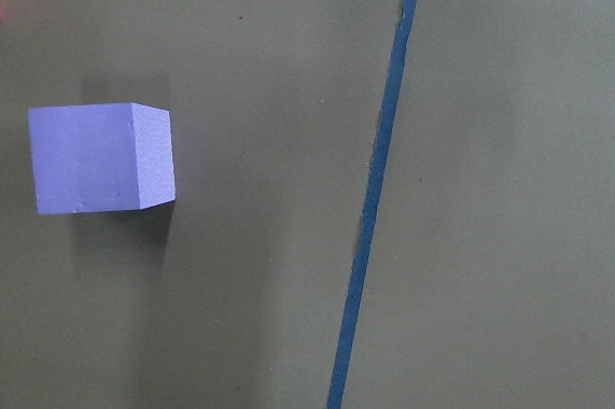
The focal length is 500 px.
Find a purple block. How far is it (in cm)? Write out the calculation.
Pixel: (99, 158)
Endpoints: (31, 162), (173, 153)
Apparent span = √((173 − 31)² + (162 − 153)²) = 142 px
Actual span ≈ 8.3 cm
Distance from the camera = focal length × actual span ÷ apparent span = 500 × 8.3 ÷ 142 = 29.2 cm
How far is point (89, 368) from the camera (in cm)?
34.7
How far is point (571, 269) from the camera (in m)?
0.34
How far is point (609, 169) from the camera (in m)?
0.34
